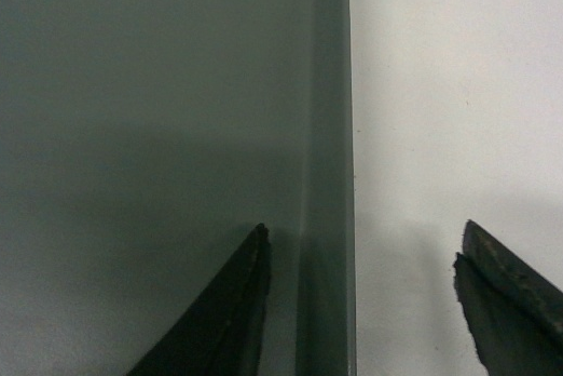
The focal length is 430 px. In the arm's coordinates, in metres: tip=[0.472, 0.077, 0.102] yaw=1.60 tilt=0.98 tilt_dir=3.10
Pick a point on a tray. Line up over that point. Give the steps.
Tray: at (159, 42)
Spot straight below the gripper: (358, 239)
Error right in the picture ≈ -0.057 m
Error up in the picture ≈ 0.056 m
Picture right, in the arm's axes = (cos(yaw), sin(yaw)) = (cos(1.60), sin(1.60)) = (-0.029, 1.000)
Picture up, in the arm's axes = (-sin(yaw), cos(yaw)) = (-1.000, -0.029)
Move = error right · picture right + error up · picture up = -0.057 · (-0.029, 1.000) + 0.056 · (-1.000, -0.029) = (-0.054, -0.059) m
Goal = tip + move = (0.472, 0.077) + (-0.054, -0.059) = (0.418, 0.018) m
Length of the move = √((-0.054)² + (-0.059)²) = 0.080 m
Lined up before moving (within 0.02 m)? 0.080 ≥ 0.02, so no
